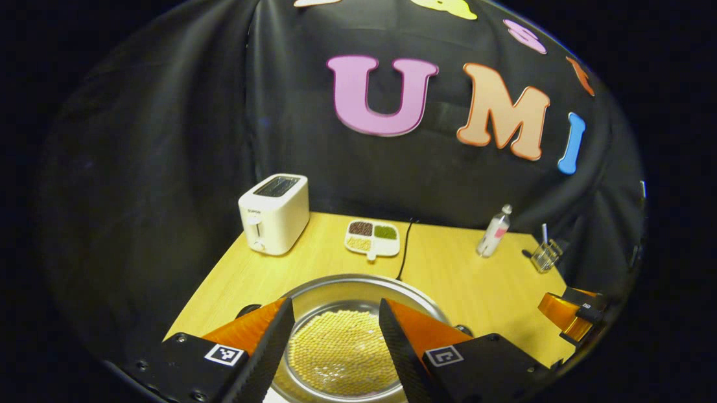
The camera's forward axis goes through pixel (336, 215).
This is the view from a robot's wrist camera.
Identify the toaster and give its position relative to the camera as x, y, z in metres, using the axes x right, y up, z forward.
(-0.145, 0.030, 0.442)
